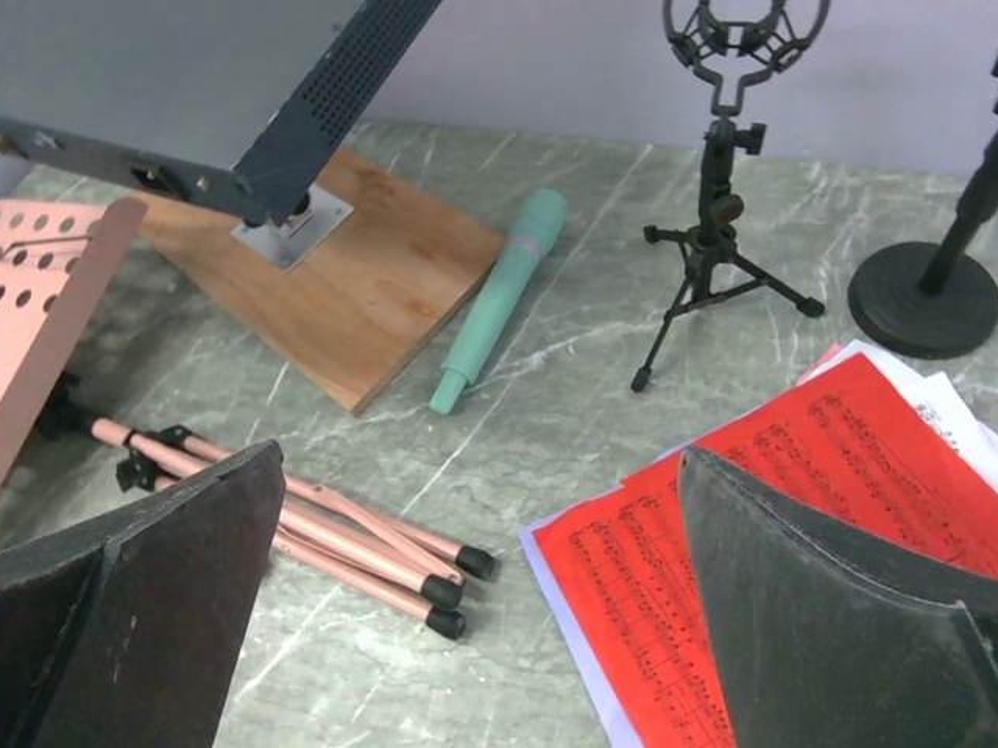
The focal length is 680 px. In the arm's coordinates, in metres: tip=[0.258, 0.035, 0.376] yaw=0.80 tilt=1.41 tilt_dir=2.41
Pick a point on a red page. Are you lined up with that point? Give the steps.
Red page: at (838, 443)
Going straight down, the gripper lands at: (596, 668)
Gap right in the picture ≈ 0.188 m
Gap up in the picture ≈ 0.151 m
Picture right, in the arm's axes = (cos(yaw), sin(yaw)) = (cos(0.80), sin(0.80)) = (0.697, 0.717)
Picture up, in the arm's axes = (-sin(yaw), cos(yaw)) = (-0.717, 0.697)
Move = gap right × picture right + gap up × picture up = 0.188 × (0.697, 0.717) + 0.151 × (-0.717, 0.697) = (0.023, 0.240) m
Goal = tip + move = (0.258, 0.035) + (0.023, 0.240) = (0.281, 0.275) m
Length of the move = √(0.023² + 0.240²) = 0.241 m
Lined up (within 0.02 m)? 0.241 ≥ 0.02, so no
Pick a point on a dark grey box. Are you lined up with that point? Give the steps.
Dark grey box: at (186, 100)
Going straight down, the gripper lands at: (596, 668)
Gap right in the picture ≈ -0.167 m
Gap up in the picture ≈ 0.227 m
Picture right, in the arm's axes = (cos(yaw), sin(yaw)) = (cos(0.80), sin(0.80)) = (0.697, 0.717)
Picture up, in the arm's axes = (-sin(yaw), cos(yaw)) = (-0.717, 0.697)
Move = gap right × picture right + gap up × picture up = -0.167 × (0.697, 0.717) + 0.227 × (-0.717, 0.697) = (-0.279, 0.038) m
Goal = tip + move = (0.258, 0.035) + (-0.279, 0.038) = (-0.021, 0.073) m
Length of the move = √((-0.279)² + 0.038²) = 0.282 m
Lined up (within 0.02 m)? 0.282 ≥ 0.02, so no
